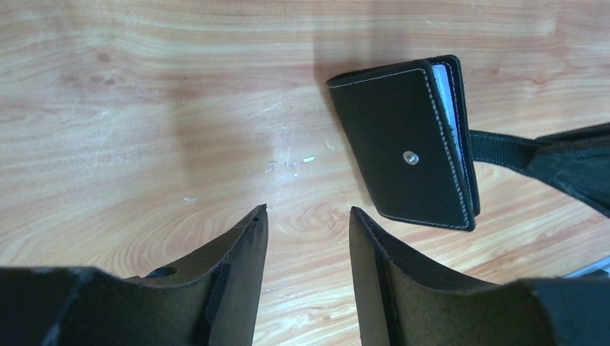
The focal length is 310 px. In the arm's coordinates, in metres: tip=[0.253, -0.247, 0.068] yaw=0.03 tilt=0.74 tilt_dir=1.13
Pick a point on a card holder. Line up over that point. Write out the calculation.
Card holder: at (399, 102)
Going straight down, the gripper lands at: (272, 181)
Error right in the image ≈ 0.054 m
Error up in the image ≈ 0.051 m
Image right, in the arm's axes = (cos(yaw), sin(yaw)) = (cos(0.03), sin(0.03)) = (1.000, 0.030)
Image up, in the arm's axes = (-sin(yaw), cos(yaw)) = (-0.030, 1.000)
Move = error right × image right + error up × image up = 0.054 × (1.000, 0.030) + 0.051 × (-0.030, 1.000) = (0.052, 0.053) m
New position = tip + move = (0.253, -0.247) + (0.052, 0.053) = (0.305, -0.194) m
Distance to move = √(0.052² + 0.053²) = 0.074 m
Lined up already (within 0.02 m)? 0.074 ≥ 0.02, so no
